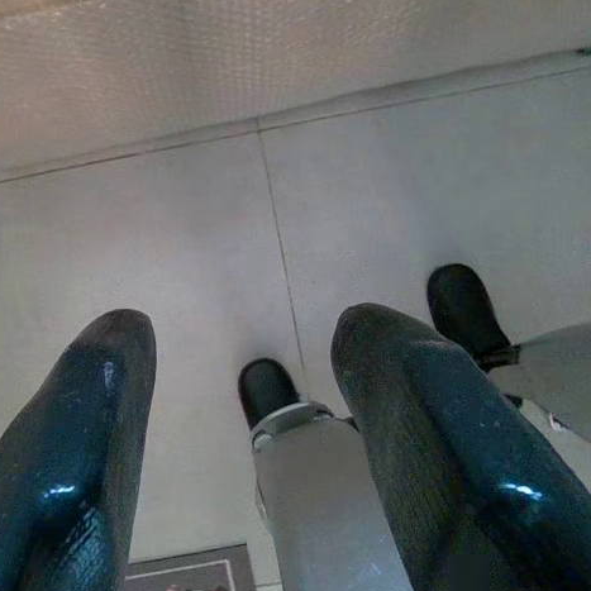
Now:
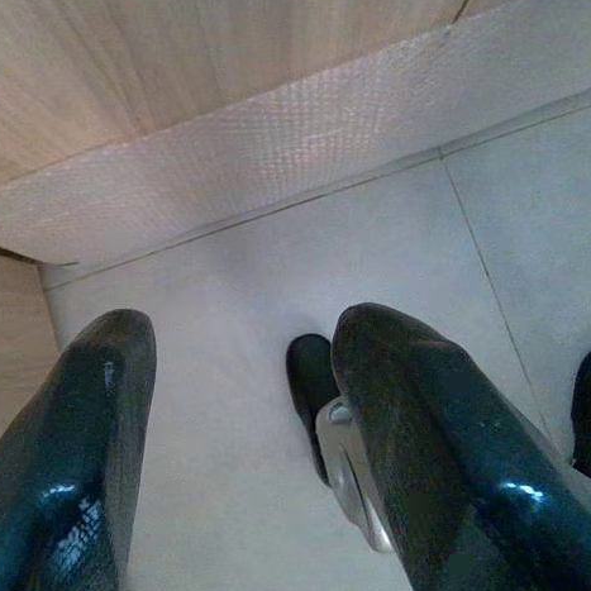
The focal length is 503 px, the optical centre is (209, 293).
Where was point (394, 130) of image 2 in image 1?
[182, 97]
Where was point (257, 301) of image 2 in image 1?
[55, 255]
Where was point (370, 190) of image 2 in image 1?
[182, 157]
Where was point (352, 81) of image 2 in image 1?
[83, 34]
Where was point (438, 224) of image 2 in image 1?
[243, 201]
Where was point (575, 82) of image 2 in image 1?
[377, 77]
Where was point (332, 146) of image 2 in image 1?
[111, 103]
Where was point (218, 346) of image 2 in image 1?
[11, 294]
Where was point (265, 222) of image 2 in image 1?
[74, 174]
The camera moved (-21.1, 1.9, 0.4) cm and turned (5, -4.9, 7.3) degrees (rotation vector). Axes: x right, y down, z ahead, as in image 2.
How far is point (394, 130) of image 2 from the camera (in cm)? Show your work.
Same point in image 1: (182, 97)
Lens distortion: small
Without the rotation = (182, 97) rotated by (-5, 4.9, -7.3) degrees = (204, 149)
Shift in x = 204 - 394 = -190 px
Pixels from centre = 204 - 209 = -5 px
Depth = (focal length * move right - pixels from centre * move ahead) / shift = (503 * (-21.1) - (-5) * 0.4) / (-190) = (-10613.3 - (-2)) / (-190) = -10611.3 / (-190) = 55.8 cm
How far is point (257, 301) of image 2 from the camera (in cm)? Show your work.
Same point in image 1: (55, 255)
Lens distortion: small
Without the rotation = (55, 255) rotated by (-5, 4.9, -7.3) degrees = (100, 316)
Shift in x = 100 - 257 = -157 px
Pixels from centre = 100 - 209 = -109 px
Depth = (focal length * move right - pixels from centre * move ahead) / shift = (503 * (-21.1) - (-109) * 0.4) / (-157) = (-10613.3 - (-43.6)) / (-157) = -10569.7 / (-157) = 67.3 cm
